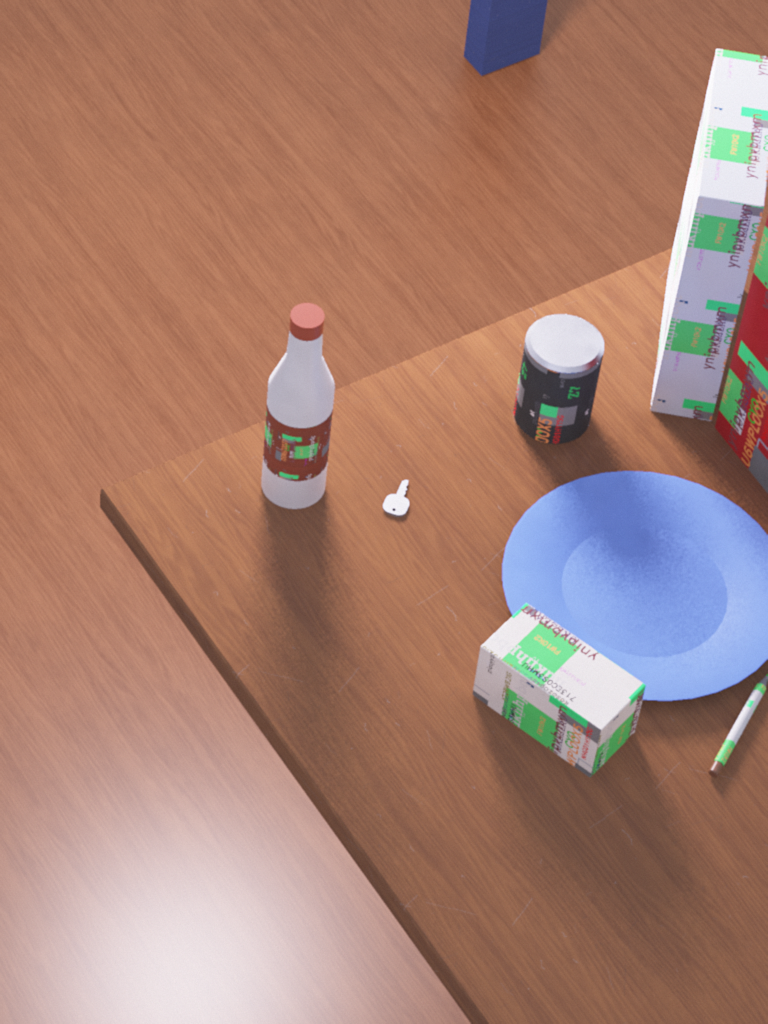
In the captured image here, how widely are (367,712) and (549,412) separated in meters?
0.365

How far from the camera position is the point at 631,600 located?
2.729 m

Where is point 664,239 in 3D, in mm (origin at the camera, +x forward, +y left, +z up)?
(4334, -407, 396)

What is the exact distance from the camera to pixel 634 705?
259.0 centimetres

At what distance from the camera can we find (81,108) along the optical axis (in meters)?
4.413

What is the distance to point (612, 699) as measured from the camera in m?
2.571

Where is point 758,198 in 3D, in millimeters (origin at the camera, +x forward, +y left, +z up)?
(2661, -334, 280)

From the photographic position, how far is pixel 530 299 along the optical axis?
4.237 metres

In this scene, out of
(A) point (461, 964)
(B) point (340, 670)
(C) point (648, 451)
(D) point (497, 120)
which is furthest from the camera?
(D) point (497, 120)

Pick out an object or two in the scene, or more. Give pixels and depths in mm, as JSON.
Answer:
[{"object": "box", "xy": [714, 237], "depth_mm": 2693}, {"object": "plate", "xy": [647, 578], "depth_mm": 2746}]

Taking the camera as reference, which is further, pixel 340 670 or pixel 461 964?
pixel 340 670

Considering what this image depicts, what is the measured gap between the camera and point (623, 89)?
453.1cm

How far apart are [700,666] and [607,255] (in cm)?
170.4

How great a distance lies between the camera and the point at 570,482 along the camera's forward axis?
2.797 m

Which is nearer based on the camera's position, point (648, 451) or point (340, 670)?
point (340, 670)

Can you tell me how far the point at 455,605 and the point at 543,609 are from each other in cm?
8.0

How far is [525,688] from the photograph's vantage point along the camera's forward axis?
8.492 feet

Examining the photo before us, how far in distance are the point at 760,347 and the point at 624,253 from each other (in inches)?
62.23
